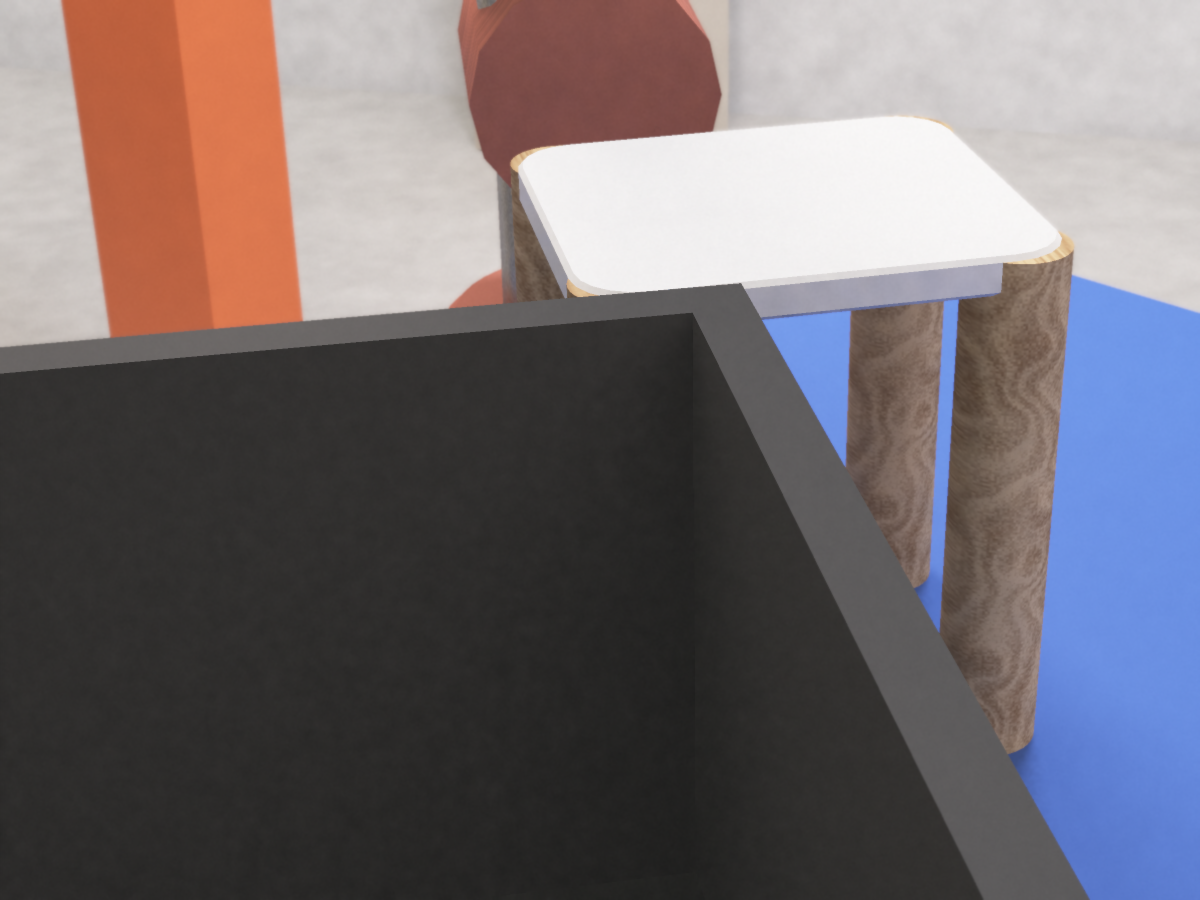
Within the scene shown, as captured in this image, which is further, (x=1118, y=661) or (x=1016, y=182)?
(x=1016, y=182)

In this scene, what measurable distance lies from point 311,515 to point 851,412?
169 mm

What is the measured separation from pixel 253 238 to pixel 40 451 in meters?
1.557

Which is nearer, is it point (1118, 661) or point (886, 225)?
point (886, 225)

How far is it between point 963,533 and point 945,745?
18.4 centimetres

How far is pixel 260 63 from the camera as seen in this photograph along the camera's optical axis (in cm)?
181.7

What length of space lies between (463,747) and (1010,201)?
15.1 centimetres

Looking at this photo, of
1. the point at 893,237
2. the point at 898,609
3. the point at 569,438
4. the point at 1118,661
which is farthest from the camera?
the point at 1118,661

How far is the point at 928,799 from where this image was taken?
231 millimetres

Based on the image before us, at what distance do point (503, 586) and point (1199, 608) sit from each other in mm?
198

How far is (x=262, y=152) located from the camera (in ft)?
6.065

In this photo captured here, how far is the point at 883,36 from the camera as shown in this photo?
3.109 m

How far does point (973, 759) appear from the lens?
0.235m

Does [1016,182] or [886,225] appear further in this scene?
[1016,182]

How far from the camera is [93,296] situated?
2647 mm

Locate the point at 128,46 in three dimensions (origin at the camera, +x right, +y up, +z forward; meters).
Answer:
(-0.408, 0.349, 1.810)

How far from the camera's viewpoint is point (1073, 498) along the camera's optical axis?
0.535m

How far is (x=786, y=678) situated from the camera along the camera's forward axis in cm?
30.1

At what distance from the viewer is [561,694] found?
37.9cm

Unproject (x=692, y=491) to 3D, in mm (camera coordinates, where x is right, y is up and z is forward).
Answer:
(16, -7, 364)

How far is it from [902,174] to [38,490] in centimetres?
18.6

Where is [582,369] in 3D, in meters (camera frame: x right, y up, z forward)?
(-0.003, 0.013, 0.350)

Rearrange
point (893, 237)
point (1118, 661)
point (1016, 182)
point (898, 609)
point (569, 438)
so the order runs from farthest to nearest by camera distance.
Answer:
point (1016, 182)
point (1118, 661)
point (893, 237)
point (569, 438)
point (898, 609)
